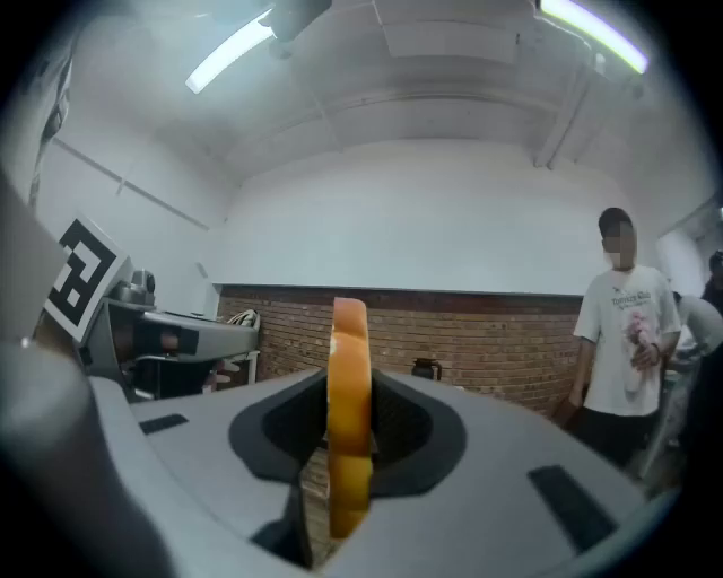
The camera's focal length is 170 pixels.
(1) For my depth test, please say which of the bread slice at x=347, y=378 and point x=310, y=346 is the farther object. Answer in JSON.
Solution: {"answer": "point x=310, y=346"}
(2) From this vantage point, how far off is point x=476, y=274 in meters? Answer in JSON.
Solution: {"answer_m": 1.0}
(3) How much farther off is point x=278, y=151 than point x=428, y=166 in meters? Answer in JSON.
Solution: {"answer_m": 0.3}
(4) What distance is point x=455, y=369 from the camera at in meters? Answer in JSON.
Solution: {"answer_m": 1.1}
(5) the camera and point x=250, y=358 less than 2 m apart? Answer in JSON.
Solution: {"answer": true}
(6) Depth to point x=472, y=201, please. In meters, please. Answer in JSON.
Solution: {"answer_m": 1.1}
